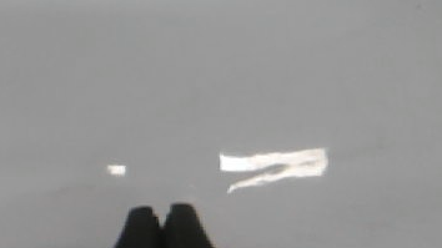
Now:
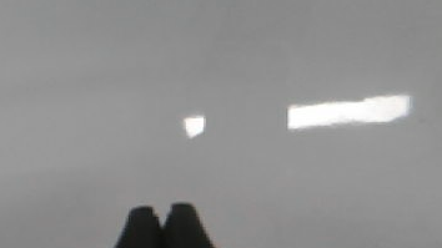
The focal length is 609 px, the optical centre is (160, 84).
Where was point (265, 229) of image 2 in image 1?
[182, 118]
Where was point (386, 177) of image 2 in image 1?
[316, 73]
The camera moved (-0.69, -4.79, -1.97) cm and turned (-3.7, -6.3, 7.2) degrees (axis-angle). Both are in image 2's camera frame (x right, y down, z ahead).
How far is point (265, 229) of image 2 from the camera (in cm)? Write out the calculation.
In image 1: (182, 118)
Lens distortion: small
Without the rotation = (182, 118) rotated by (3.7, 6.3, -7.2) degrees = (251, 72)
Shift in y = 72 - 229 = -157 px
Pixels from centre = 72 - 84 = -12 px
Depth = (focal length * move down - pixels from centre * move ahead) / shift = (609 * (-4.79) - (-12) * (-1.97)) / (-157) = (-2917.11 - 23.64) / (-157) = -2940.75 / (-157) = 18.7 cm
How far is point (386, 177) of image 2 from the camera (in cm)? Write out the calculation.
In image 1: (316, 73)
Lens distortion: small
Without the rotation = (316, 73) rotated by (3.7, 6.3, -7.2) degrees = (385, 8)
Shift in y = 8 - 177 = -169 px
Pixels from centre = 8 - 84 = -76 px
Depth = (focal length * move down - pixels from centre * move ahead) / shift = (609 * (-4.79) - (-76) * (-1.97)) / (-169) = (-2917.11 - 149.72) / (-169) = -3066.83 / (-169) = 18.1 cm
